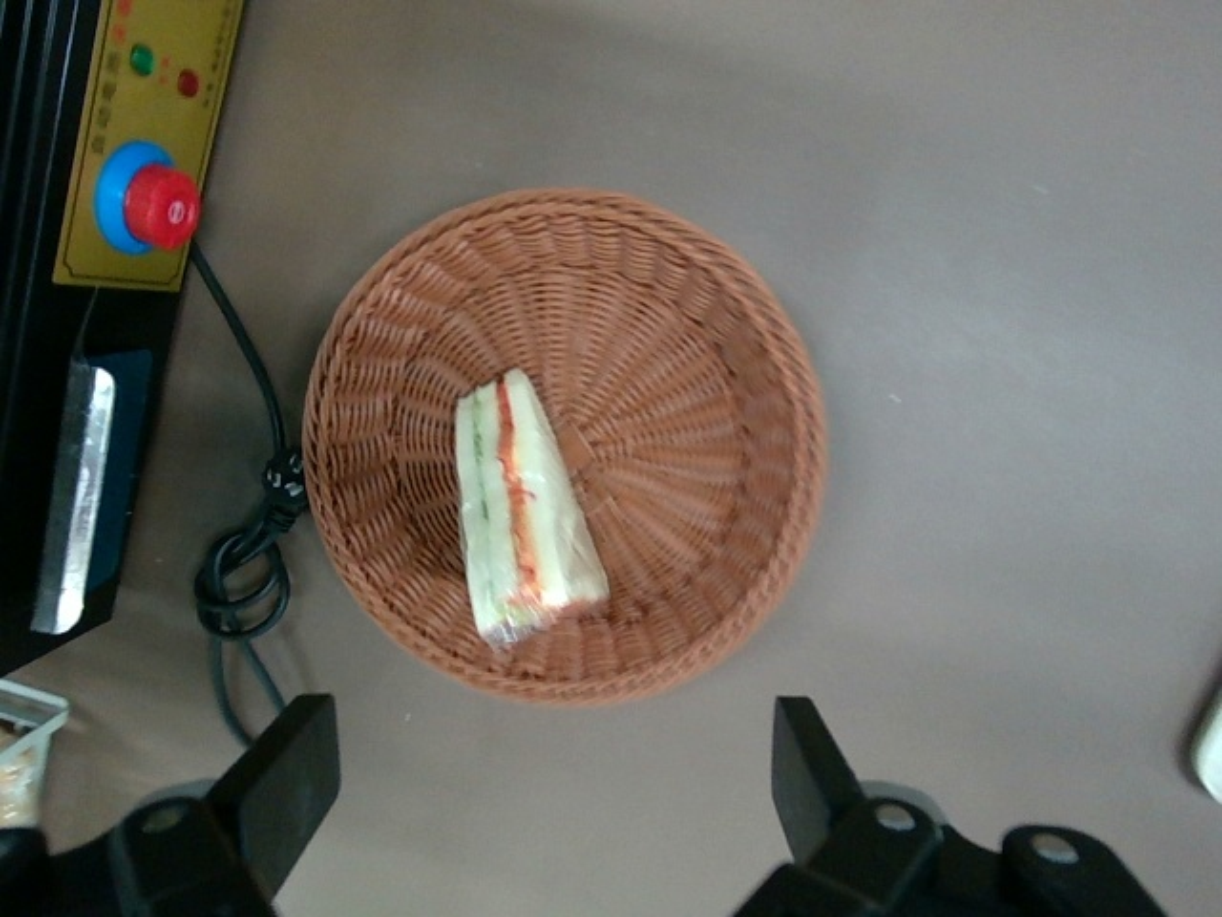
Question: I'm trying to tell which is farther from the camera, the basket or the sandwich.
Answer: The basket

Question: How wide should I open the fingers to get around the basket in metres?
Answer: 0.291 meters

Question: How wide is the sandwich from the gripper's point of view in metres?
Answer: 0.064 meters

